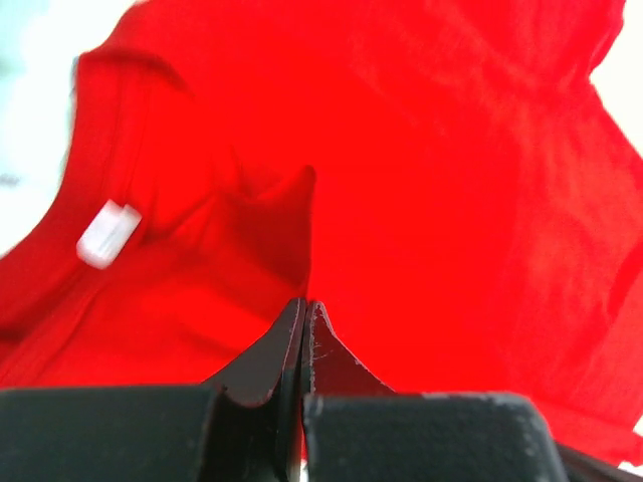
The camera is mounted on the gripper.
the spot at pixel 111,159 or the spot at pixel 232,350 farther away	the spot at pixel 232,350
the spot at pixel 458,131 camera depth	24.8 centimeters
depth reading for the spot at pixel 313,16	19.5 centimeters
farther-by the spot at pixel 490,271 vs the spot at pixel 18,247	11.9 centimeters
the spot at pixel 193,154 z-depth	18.8 centimeters
